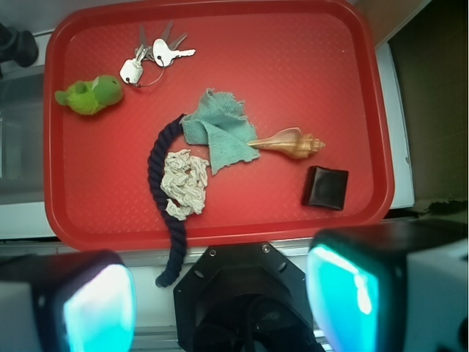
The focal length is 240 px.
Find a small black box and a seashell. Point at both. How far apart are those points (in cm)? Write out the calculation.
Small black box: pixel (326, 188), depth ≈ 26.5 cm
Seashell: pixel (289, 143), depth ≈ 26.8 cm
Offset across the image ≈ 6.4 cm
Depth offset = 26.8 - 26.5 = 0.3 cm
Total distance = √(offset across the image² + depth offset²) = √(6.4² + 0.3²) = 6.4 cm
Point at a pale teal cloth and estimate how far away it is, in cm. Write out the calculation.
Pixel: (218, 130)
Opposite edges: (203, 95), (233, 163)
Apparent span = √((233 - 203)² + (163 - 95)²) = 74 px
Physical span ≈ 7.9 cm
Distance = focal length × physical span / apparent span = 240 × 7.9 / 74 = 25.6 cm
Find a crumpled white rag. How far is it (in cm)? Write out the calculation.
Pixel: (185, 183)
Opposite edges: (179, 219), (188, 149)
Apparent span = √((188 - 179)² + (219 - 149)²) = 71 px
Physical span ≈ 7.9 cm
Distance = focal length × physical span / apparent span = 240 × 7.9 / 71 = 26.7 cm
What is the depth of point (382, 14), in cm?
25.6
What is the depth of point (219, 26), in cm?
29.5
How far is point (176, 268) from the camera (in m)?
0.26
